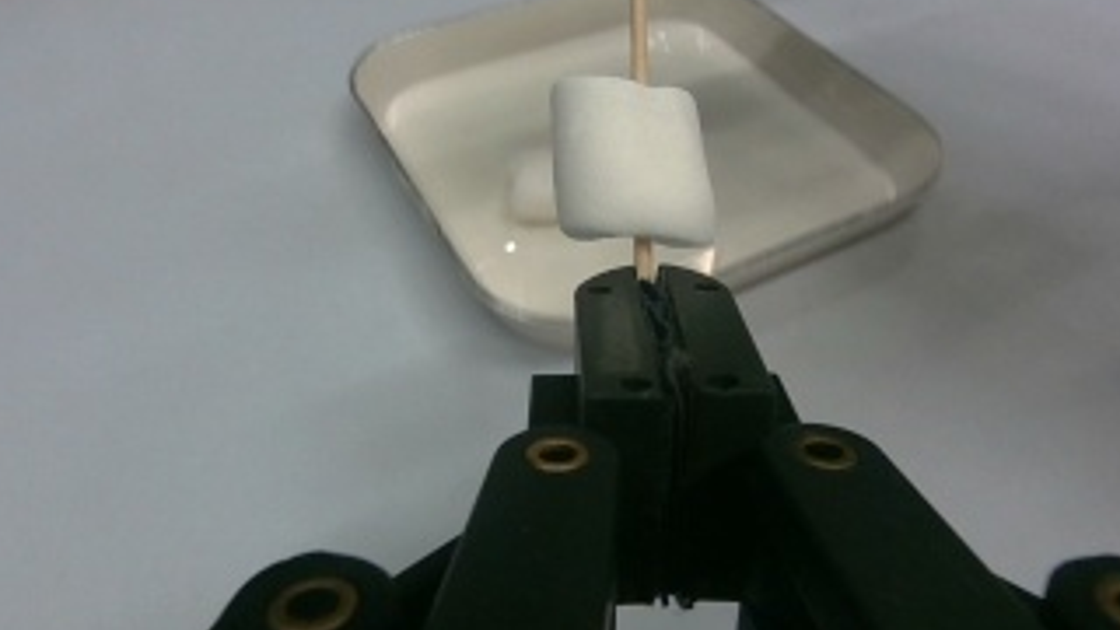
In this gripper camera view, is the marshmallow at (631, 194) too wide to fit between fingers that open to 2 inches?
Options: No | Yes
Answer:
No
Seen from the camera, does the white tray at (824, 155) have to move closer or farther to get over to the marshmallow at (631, 194)?
Options: farther | closer
Answer:
closer
which way would the white tray at (824, 155) have to go, left or right, to be in the middle of the frame horizontally?
Options: right | left
Answer:
left
In terms of the image's left and right, which way does the marshmallow at (631, 194) go to reach the white tray at (824, 155)?
Options: right | left
Answer:
right
